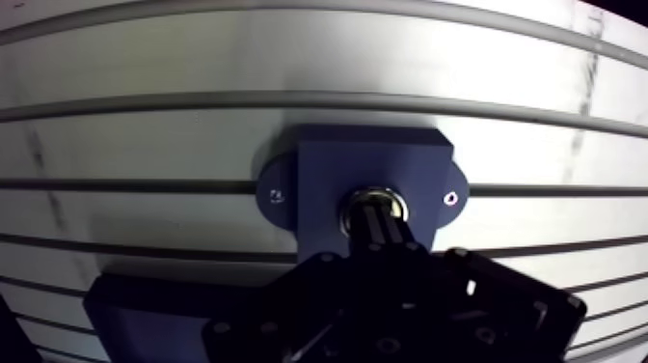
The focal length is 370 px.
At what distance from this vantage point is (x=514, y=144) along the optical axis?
193 millimetres

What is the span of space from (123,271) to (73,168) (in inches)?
3.27

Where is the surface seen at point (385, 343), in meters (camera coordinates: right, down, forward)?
(0.018, 0.037, 0.080)

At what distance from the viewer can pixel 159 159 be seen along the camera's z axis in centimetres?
19.4

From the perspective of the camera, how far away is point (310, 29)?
6.45 inches

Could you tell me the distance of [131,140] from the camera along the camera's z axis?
0.616 feet

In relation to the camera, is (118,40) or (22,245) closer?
(118,40)

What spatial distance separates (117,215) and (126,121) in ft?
0.214

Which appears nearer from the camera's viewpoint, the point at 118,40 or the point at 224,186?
the point at 118,40

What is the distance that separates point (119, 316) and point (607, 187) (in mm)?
367

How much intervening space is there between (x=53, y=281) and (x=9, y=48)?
184 millimetres

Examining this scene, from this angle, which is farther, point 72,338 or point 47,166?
point 72,338

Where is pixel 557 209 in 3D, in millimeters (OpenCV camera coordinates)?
(173, 17, 216)

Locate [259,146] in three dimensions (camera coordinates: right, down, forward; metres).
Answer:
(-0.026, -0.020, 0.192)

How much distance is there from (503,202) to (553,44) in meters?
0.102

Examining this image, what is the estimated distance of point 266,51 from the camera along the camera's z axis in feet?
0.553

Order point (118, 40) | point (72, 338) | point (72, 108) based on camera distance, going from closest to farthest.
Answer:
point (118, 40), point (72, 108), point (72, 338)

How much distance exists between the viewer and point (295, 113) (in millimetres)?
184

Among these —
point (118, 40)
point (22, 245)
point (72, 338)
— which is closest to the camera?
point (118, 40)

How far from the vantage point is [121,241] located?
22.0 cm

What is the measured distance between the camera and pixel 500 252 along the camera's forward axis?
231mm

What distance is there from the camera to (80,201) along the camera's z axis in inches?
8.12

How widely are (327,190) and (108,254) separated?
163 millimetres
